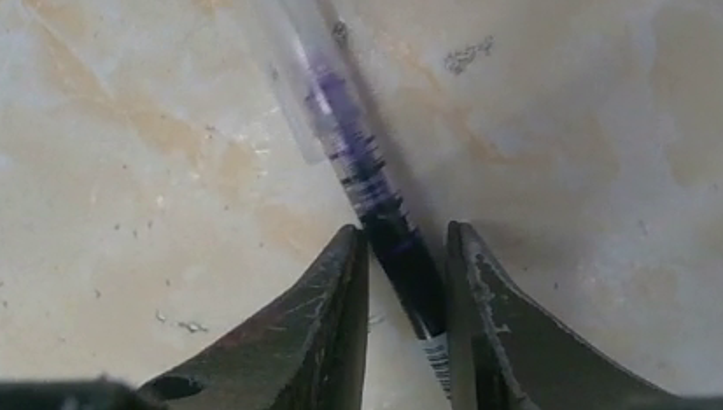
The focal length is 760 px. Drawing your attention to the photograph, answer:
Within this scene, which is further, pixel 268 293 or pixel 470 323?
pixel 268 293

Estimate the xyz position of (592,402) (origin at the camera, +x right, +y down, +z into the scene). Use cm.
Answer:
(2.2, 1.8, 7.0)

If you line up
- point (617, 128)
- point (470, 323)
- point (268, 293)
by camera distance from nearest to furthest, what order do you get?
point (470, 323)
point (617, 128)
point (268, 293)

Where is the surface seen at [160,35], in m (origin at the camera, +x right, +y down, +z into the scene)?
(-0.040, -0.034, 0.152)

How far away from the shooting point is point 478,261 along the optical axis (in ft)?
0.398

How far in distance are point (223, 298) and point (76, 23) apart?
0.063 metres

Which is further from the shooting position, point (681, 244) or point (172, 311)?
point (172, 311)

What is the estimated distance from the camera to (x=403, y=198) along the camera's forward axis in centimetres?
15.1

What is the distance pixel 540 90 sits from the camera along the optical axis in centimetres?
14.1

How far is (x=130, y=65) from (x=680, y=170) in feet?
0.362

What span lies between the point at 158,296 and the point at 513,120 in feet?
0.272

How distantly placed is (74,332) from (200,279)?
1.24 inches

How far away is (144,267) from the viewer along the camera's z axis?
0.539 feet

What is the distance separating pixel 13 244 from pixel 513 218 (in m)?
0.106

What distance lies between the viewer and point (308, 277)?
4.59 inches

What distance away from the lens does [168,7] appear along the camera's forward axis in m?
0.150

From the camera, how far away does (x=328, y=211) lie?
0.154 m

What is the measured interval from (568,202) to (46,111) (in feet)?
0.352

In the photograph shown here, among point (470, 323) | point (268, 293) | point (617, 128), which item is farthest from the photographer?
point (268, 293)

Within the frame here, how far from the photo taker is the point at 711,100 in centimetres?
13.6

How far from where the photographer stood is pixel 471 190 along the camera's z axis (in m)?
0.148

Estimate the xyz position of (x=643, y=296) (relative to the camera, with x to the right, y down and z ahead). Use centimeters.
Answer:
(5.6, 1.8, 14.8)
